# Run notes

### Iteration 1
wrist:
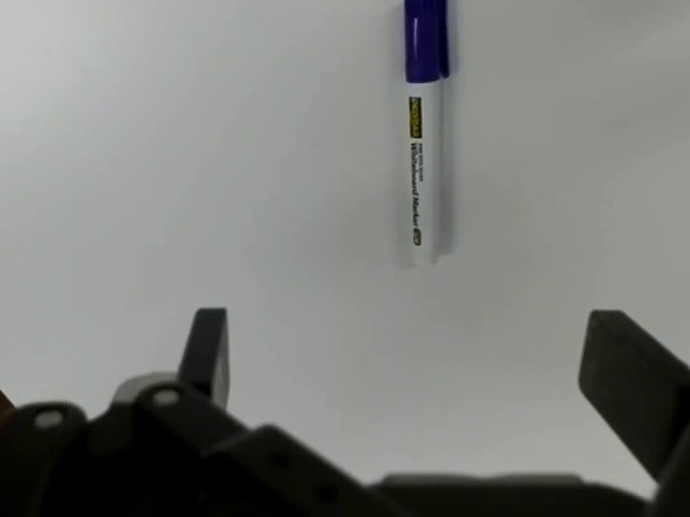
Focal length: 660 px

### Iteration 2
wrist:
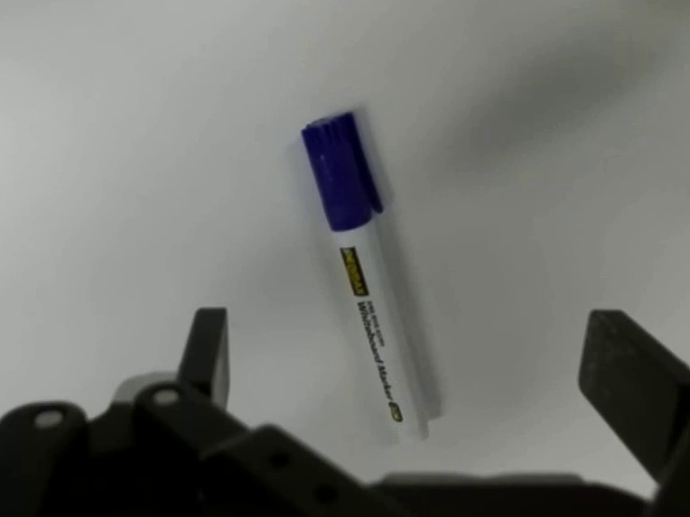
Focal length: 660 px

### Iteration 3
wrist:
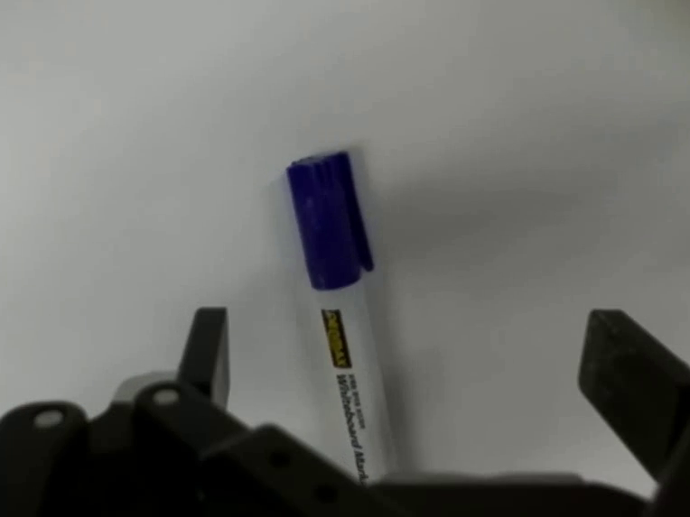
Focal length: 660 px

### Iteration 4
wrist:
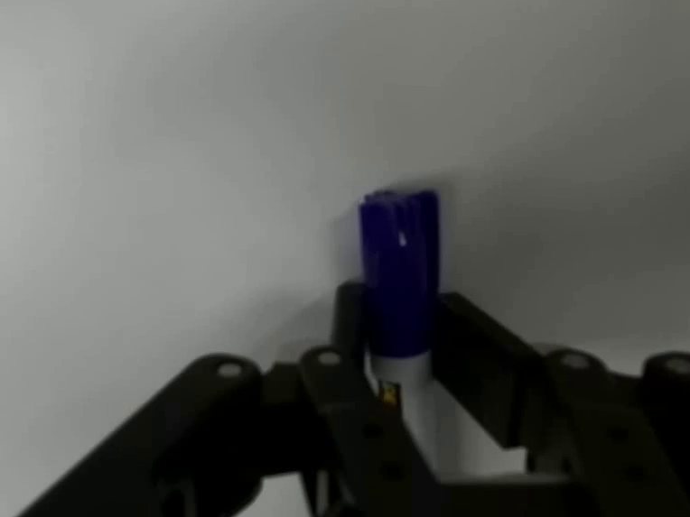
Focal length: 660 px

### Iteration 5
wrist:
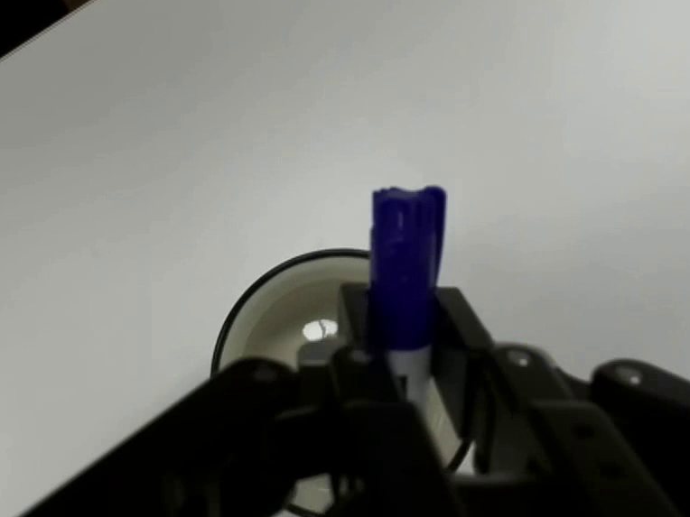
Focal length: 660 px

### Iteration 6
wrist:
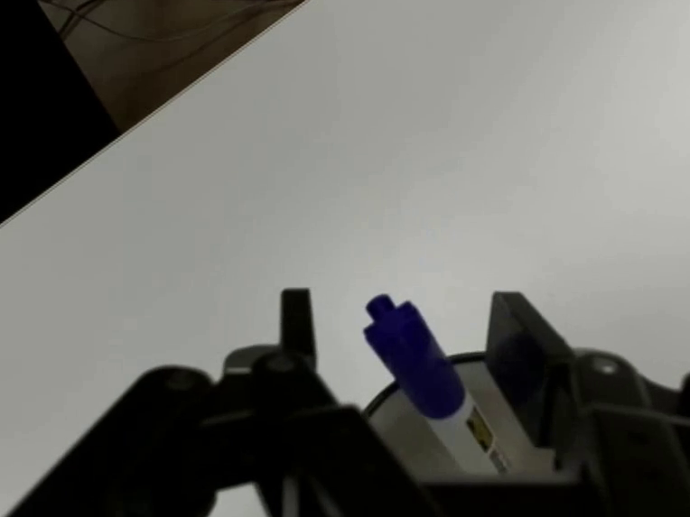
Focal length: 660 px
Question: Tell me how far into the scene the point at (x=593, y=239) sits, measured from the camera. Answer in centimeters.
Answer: I'd estimate 31.1 cm.

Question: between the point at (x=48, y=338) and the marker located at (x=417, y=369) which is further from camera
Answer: My answer is the point at (x=48, y=338).

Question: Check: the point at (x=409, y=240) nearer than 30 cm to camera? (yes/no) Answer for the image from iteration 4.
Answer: yes

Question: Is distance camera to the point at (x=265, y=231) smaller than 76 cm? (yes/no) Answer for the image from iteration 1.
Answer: yes

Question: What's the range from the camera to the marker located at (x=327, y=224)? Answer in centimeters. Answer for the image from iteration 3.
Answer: It's roughly 19.0 cm from the lens.

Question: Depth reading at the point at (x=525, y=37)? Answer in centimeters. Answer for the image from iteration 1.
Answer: Roughly 30.8 cm.

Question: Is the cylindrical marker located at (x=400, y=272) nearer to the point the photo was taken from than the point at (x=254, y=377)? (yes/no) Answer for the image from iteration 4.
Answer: no

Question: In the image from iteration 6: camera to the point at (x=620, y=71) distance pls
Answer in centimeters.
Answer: It's about 33.9 cm away.

